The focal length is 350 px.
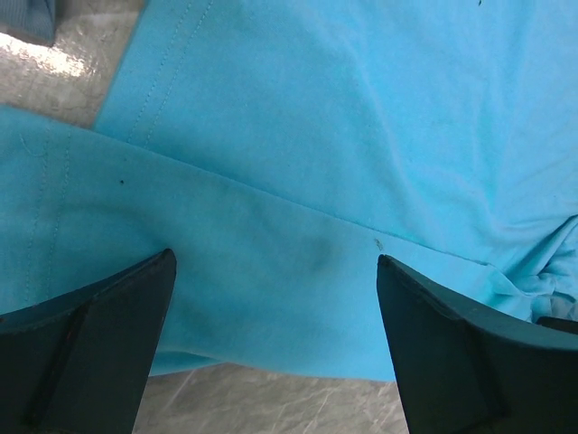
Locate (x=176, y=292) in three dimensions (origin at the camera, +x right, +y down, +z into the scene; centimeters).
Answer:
(-5.0, 3.3, 15.8)

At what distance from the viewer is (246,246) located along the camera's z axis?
172 millimetres

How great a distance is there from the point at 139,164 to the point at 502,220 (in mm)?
276

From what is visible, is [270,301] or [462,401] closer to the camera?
[462,401]

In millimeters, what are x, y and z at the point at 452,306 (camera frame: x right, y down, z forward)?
(42, 22, 89)

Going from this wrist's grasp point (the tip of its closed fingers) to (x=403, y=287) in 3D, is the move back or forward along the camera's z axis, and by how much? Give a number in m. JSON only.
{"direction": "back", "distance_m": 0.035}

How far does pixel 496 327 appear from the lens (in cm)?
7.4

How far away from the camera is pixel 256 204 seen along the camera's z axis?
170 millimetres

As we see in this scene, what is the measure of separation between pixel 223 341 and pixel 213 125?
10.3cm

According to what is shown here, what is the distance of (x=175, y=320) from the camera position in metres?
0.159

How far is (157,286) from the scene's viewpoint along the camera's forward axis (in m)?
0.132

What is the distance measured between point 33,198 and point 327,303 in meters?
0.150

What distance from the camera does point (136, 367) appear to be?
0.114m

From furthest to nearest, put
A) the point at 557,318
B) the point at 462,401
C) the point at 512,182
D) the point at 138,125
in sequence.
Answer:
the point at 557,318 > the point at 512,182 > the point at 138,125 > the point at 462,401

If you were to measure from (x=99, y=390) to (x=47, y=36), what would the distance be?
10.8cm

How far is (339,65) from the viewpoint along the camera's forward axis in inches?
6.74

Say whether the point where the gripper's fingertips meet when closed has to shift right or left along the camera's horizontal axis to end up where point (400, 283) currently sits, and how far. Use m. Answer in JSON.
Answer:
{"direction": "right", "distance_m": 0.043}

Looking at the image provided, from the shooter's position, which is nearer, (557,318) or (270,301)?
(270,301)

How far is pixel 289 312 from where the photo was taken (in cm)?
19.1

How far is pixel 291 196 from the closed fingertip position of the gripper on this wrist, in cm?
4.3

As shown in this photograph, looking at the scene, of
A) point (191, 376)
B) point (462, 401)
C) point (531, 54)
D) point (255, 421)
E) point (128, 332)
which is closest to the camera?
point (462, 401)

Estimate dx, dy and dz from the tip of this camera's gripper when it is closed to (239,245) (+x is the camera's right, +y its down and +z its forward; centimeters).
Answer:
(-1.7, -0.5, 2.1)

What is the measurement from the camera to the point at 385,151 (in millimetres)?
197

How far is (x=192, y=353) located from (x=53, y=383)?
0.098 m

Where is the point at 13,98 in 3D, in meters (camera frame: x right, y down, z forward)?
(-0.088, -0.039, 0.113)

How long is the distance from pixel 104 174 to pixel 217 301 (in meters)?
0.076

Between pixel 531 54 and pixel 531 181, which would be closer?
pixel 531 54
